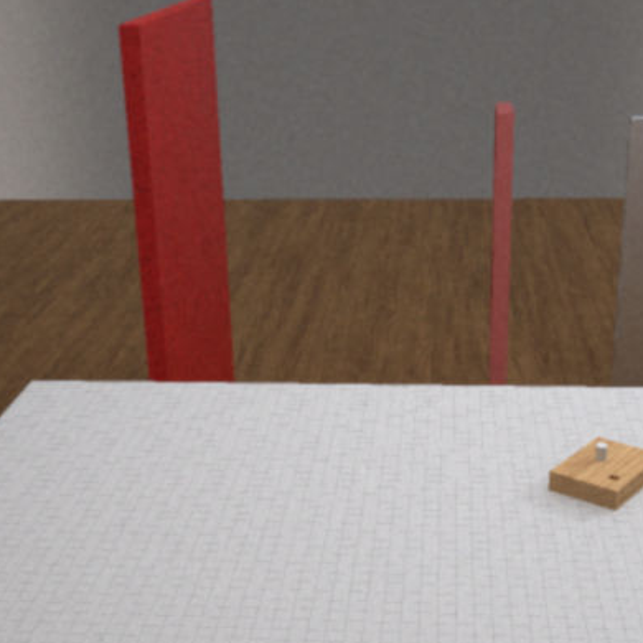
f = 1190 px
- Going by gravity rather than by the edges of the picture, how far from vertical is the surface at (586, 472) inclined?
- about 89°
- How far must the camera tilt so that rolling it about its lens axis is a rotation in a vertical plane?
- about 19°
